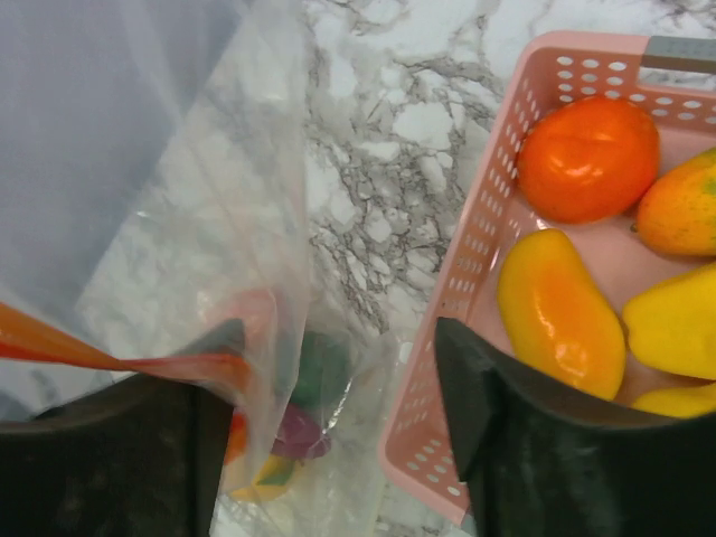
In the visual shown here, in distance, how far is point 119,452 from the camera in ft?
0.220

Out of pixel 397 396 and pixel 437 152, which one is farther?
pixel 437 152

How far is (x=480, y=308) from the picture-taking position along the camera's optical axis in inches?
13.63

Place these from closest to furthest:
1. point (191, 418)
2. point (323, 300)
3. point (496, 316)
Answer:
point (191, 418), point (496, 316), point (323, 300)

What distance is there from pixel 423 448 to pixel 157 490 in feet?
0.869

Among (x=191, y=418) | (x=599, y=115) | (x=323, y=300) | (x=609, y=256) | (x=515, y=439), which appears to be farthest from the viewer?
(x=323, y=300)

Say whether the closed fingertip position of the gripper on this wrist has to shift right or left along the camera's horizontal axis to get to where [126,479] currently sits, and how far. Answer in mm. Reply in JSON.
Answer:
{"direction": "left", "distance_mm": 30}

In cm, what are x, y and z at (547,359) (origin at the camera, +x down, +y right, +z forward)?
(5.5, 11.6, 27.2)

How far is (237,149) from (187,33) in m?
0.149

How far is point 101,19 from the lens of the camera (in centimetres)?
43.2

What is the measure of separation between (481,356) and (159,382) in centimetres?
7.1

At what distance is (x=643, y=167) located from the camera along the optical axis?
26.3cm

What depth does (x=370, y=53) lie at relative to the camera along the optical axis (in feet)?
1.347

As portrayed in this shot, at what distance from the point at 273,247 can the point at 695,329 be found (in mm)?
336

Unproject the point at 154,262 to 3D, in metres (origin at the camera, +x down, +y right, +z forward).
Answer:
(-0.010, -0.239, 0.510)

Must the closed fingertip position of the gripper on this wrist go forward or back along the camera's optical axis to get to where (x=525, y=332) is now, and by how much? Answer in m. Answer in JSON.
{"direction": "forward", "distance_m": 0.131}

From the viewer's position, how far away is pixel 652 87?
0.262 meters

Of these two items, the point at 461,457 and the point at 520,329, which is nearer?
the point at 461,457

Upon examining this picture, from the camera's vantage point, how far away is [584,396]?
0.264 ft

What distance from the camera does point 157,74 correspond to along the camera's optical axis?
19.52 inches

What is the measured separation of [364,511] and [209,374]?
0.325 metres

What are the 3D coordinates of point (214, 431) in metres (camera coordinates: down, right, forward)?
(0.041, -0.037, 0.112)

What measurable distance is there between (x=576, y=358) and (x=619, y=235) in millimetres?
102

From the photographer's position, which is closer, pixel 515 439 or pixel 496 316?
pixel 515 439

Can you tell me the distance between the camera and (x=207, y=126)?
1.625ft

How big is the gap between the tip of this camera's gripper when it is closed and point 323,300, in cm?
26.4

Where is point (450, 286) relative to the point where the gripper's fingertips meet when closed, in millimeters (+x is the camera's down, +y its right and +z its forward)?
(-7, 66, 140)
